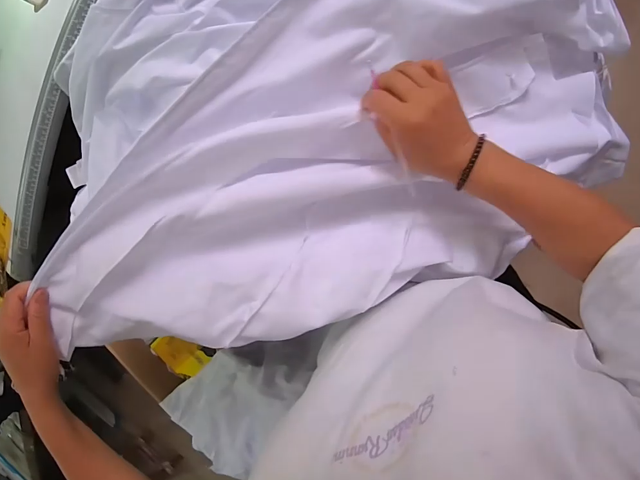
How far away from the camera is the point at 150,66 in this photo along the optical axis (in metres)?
0.378

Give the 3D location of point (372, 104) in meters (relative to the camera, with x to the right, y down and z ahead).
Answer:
(0.043, -0.114, 0.316)

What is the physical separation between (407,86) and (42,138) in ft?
1.869

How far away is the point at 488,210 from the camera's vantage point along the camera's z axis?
387 millimetres

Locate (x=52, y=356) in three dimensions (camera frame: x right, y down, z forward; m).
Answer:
(-0.237, 0.102, 0.281)

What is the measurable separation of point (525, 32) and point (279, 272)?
35.8cm

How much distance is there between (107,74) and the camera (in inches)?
15.77

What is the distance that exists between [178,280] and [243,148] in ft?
0.407

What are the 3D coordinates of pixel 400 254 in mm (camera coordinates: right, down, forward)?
(72, 13, 350)

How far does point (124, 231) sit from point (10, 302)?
12.7cm

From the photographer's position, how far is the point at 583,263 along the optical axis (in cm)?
29.4

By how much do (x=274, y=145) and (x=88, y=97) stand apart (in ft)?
0.941

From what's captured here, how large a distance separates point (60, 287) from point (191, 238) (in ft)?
0.429

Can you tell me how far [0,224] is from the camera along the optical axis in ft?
1.938

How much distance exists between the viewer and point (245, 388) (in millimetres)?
817

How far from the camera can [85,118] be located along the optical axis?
1.425ft

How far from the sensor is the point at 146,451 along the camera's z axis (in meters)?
1.786

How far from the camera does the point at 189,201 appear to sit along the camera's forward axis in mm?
314
